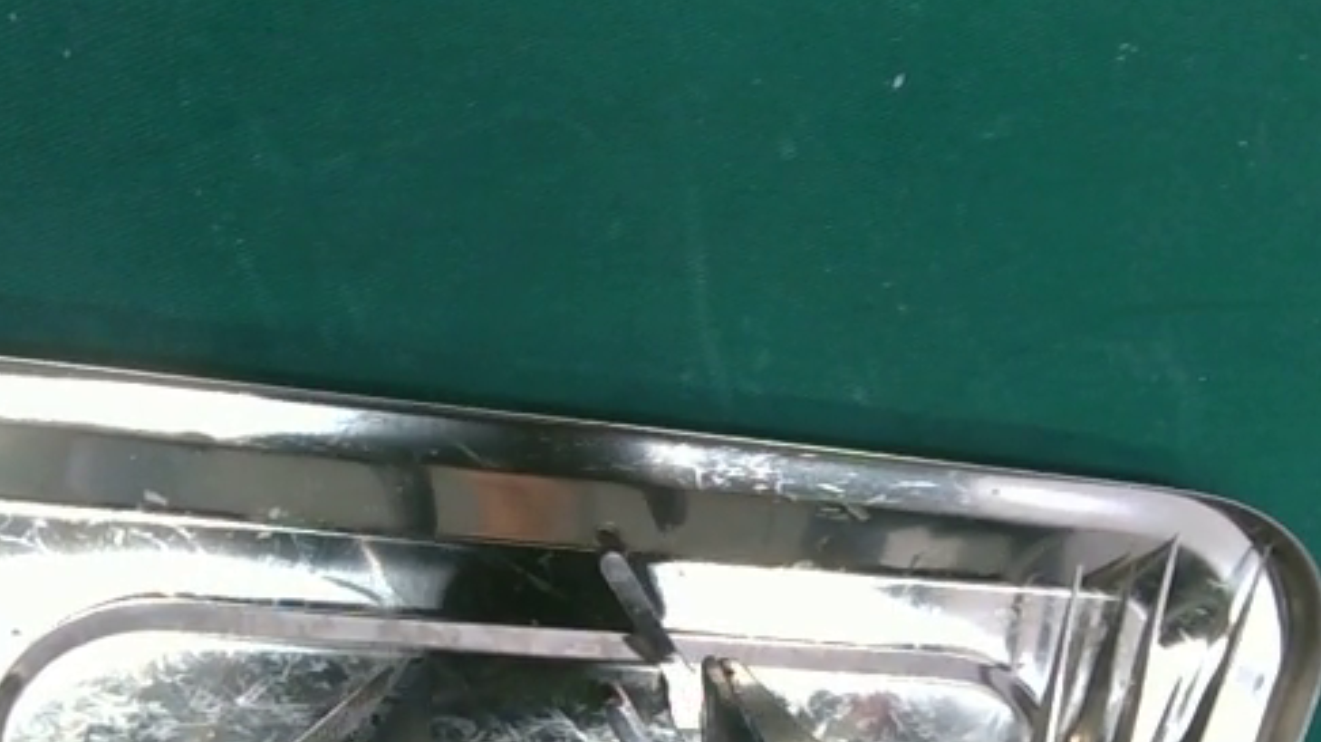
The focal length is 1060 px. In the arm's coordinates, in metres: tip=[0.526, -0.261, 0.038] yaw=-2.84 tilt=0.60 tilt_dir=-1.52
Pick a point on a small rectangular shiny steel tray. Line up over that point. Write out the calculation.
Small rectangular shiny steel tray: at (50, 596)
Going straight down, the gripper lands at: (555, 631)
Error right in the picture ~ -0.071 m
Error up in the picture ~ 0.010 m
Picture right, in the arm's axes = (cos(yaw), sin(yaw)) = (cos(-2.84), sin(-2.84)) = (-0.955, -0.297)
Picture up, in the arm's axes = (-sin(yaw), cos(yaw)) = (0.297, -0.955)
Move = error right * picture right + error up * picture up = -0.071 * (-0.955, -0.297) + 0.010 * (0.297, -0.955) = (0.071, 0.012) m
New position = tip + move = (0.526, -0.261) + (0.071, 0.012) = (0.597, -0.249) m
Distance to move = sqrt(0.071**2 + 0.012**2) = 0.072 m
Already lined up (within 0.02 m)? 0.072 >= 0.02, so no
